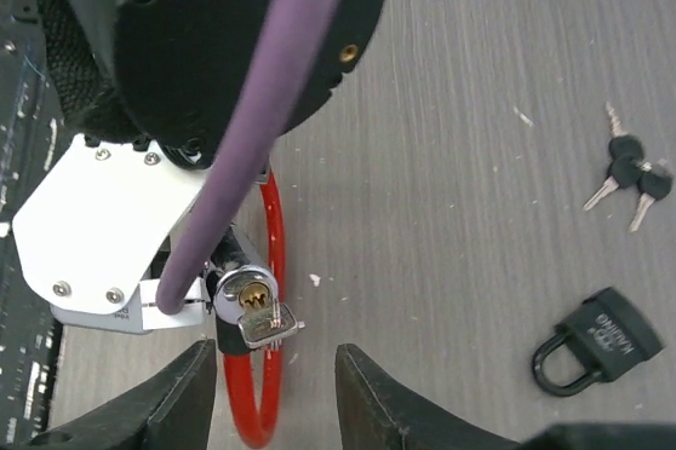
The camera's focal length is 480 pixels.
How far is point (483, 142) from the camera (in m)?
0.410
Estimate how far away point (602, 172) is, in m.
0.403
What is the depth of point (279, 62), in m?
0.057
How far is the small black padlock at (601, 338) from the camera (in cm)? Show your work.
Real size ≈ 8.9 cm
Edges: (535, 379), (641, 315)
Apparent size = sqrt((641 - 535)^2 + (379 - 315)^2) = 124 px
Distance = focal length * real size / apparent size = 480 * 8.9 / 124 = 34.5 cm
